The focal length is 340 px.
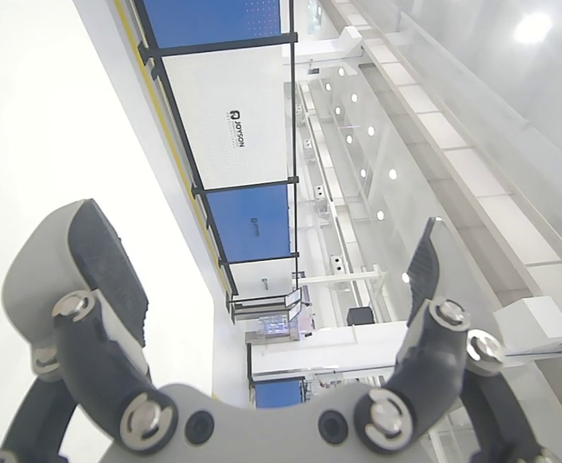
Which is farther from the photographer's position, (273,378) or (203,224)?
(273,378)

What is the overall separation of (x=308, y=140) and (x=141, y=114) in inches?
184.53

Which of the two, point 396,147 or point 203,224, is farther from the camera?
point 396,147

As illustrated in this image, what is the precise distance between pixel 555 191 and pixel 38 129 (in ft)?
14.066

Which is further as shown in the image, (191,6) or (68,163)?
(191,6)

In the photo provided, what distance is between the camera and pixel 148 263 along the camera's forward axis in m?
0.523

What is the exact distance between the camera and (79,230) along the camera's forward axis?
90 mm

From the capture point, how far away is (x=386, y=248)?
544.5 cm

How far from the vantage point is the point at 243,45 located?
2015 mm

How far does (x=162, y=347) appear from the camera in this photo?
0.570 m

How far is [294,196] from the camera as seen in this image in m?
3.236

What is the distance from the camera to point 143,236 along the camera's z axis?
506mm

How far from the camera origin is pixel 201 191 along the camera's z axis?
3023mm

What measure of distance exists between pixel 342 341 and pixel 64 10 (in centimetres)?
440.9

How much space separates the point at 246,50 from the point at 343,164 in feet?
14.868

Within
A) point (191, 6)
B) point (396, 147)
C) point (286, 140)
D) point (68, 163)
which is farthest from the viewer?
point (396, 147)

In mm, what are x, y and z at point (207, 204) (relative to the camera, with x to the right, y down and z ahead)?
(-752, -278, 3168)

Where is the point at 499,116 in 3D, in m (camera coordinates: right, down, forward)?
(2.556, -1.356, 3.701)

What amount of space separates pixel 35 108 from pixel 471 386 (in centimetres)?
36.7

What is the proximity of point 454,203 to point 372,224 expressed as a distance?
167.8 centimetres

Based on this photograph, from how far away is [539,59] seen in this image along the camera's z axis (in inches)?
121.83

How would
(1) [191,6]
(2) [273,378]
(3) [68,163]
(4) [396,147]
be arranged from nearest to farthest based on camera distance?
(3) [68,163], (1) [191,6], (2) [273,378], (4) [396,147]

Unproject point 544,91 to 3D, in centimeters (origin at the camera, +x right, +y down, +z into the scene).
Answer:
(263.1, -141.0, 313.7)
